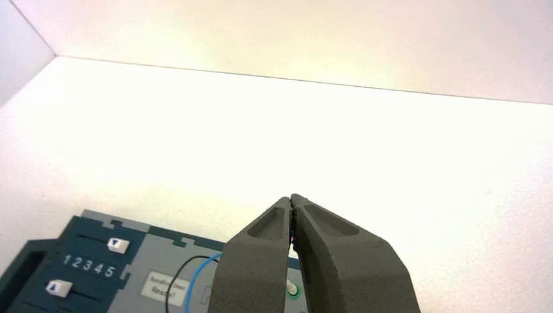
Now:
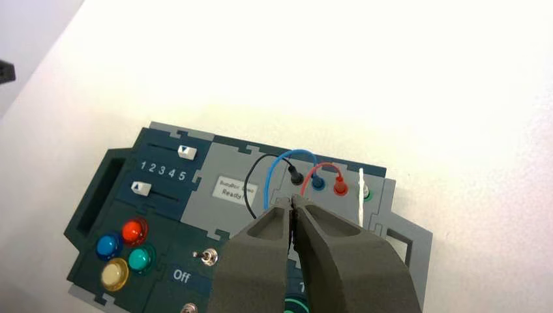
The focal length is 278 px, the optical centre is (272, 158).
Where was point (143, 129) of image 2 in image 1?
[74, 217]
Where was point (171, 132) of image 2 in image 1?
[104, 221]
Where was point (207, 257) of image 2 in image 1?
out of view
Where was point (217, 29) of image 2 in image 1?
[167, 113]
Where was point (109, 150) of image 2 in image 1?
[29, 242]
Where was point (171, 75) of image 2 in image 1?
[116, 155]
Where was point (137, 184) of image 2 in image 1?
[54, 284]
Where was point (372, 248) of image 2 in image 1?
on the gripper
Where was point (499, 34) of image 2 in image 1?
[408, 133]
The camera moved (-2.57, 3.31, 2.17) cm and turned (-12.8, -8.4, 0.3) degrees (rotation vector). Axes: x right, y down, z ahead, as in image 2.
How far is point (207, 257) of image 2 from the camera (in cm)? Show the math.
Match in image 1: out of view, so can't triangulate
Estimated depth: about 28.4 cm
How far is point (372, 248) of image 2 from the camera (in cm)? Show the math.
Match in image 1: it moves with the camera, so can't triangulate
Estimated depth: about 8.0 cm
